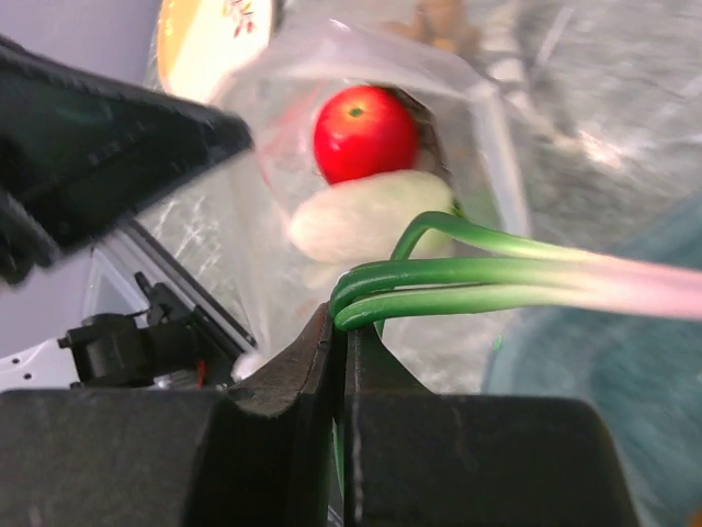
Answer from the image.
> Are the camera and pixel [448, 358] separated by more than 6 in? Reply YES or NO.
YES
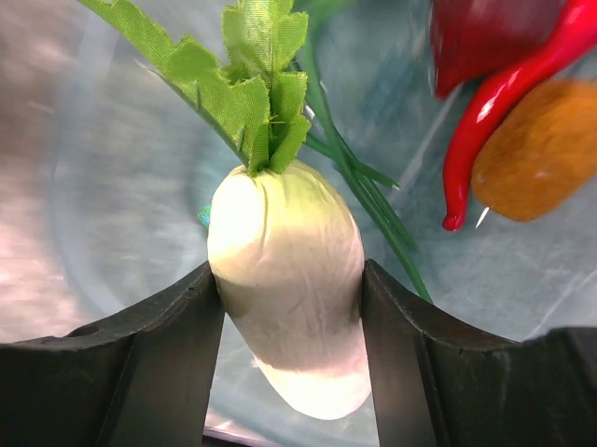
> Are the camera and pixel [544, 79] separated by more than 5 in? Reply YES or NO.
YES
